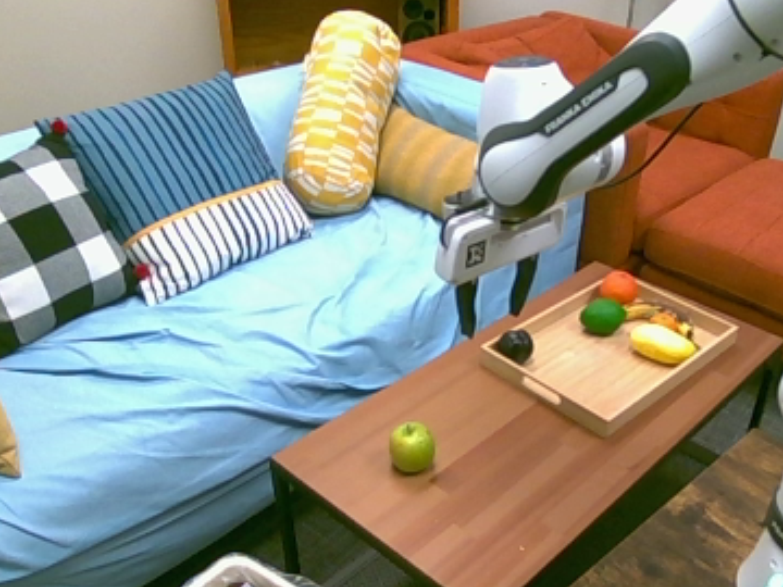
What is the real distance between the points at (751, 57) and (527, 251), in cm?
41.8
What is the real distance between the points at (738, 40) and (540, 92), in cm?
25.5
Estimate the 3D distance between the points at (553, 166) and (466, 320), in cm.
31.5
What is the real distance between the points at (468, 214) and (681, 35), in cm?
34.5
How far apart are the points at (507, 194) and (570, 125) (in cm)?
10.0
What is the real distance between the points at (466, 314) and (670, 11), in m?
0.463
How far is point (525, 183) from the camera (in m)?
0.883
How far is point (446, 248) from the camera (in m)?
1.038
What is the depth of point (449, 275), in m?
1.048
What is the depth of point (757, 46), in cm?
75.1
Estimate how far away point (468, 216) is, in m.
1.039
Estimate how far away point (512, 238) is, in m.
1.092
